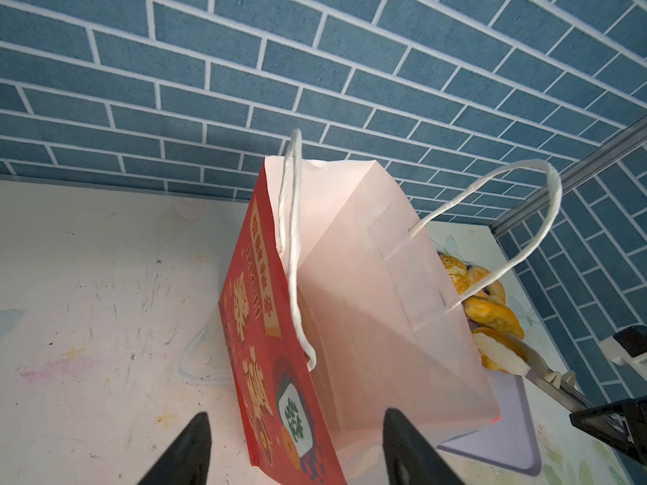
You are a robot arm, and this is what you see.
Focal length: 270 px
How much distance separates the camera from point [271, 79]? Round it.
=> 0.37 m from the camera.
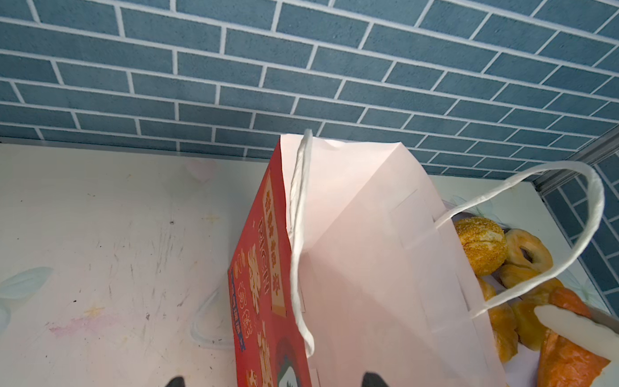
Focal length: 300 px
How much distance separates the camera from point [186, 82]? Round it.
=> 0.43 m from the camera.
